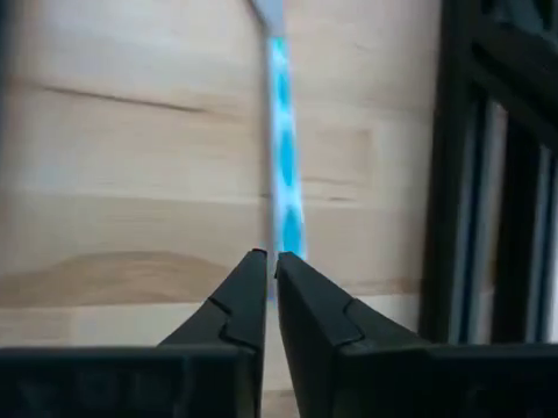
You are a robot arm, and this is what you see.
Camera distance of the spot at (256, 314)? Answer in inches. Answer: 2.8 inches
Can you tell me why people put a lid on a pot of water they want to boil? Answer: To trap heat so it boils faster
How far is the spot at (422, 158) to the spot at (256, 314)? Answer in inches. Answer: 6.7 inches
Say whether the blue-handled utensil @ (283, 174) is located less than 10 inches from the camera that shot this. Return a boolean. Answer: true
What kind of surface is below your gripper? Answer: A light wooden surface
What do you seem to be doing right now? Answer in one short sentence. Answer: I seem to be reaching for a long, thin item with a blue and white handle.
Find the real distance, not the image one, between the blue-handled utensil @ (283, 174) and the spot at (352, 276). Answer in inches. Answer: 2.6 inches
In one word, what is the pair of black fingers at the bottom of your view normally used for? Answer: Grasping
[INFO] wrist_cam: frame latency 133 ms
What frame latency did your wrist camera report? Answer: The wrist camera reported a frame latency of 133 ms.
